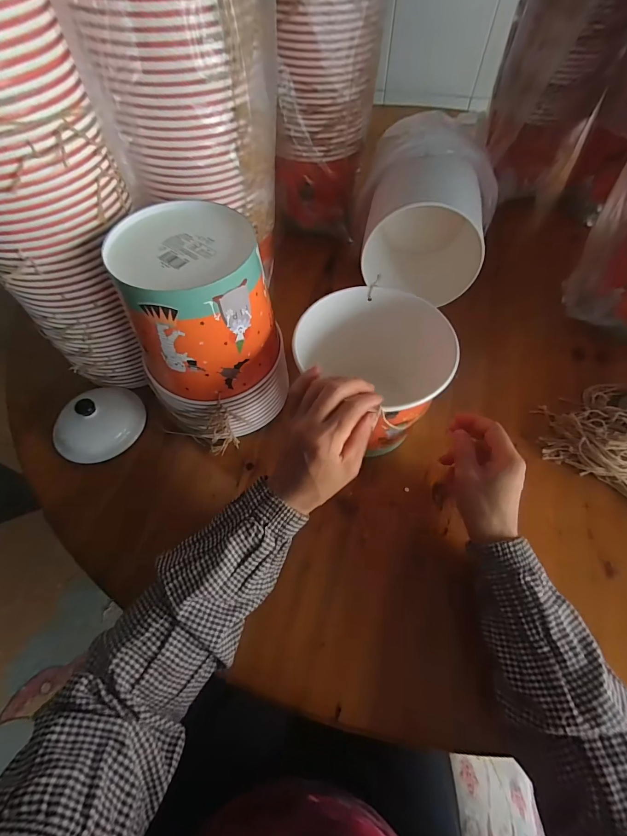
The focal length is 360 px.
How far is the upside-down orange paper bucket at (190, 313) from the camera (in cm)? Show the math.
Endpoints: (161, 204), (239, 394)
Real size ≈ 20.9 cm
Apparent size = √((239 - 161)² + (394 - 204)²) = 205 px
Depth = focal length × real size / apparent size = 360 × 20.9 / 205 = 36.7 cm
